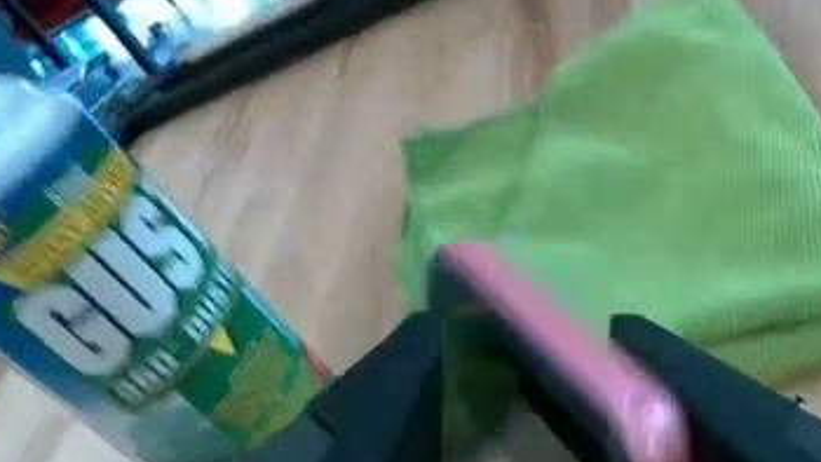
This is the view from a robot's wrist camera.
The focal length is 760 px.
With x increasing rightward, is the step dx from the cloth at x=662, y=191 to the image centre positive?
no
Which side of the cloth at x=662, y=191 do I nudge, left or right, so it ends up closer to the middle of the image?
right
